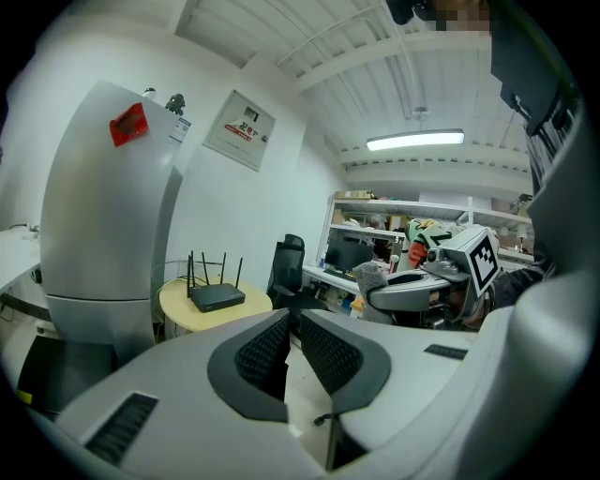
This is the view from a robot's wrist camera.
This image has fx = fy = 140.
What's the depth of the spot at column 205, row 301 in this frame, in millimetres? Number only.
522

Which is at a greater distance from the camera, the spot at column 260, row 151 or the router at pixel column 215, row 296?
spot at column 260, row 151

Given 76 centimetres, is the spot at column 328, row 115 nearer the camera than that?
Nope.

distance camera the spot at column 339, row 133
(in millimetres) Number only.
2027

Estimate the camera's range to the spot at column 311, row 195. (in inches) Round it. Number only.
80

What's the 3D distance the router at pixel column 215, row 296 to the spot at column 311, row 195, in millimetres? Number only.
1798

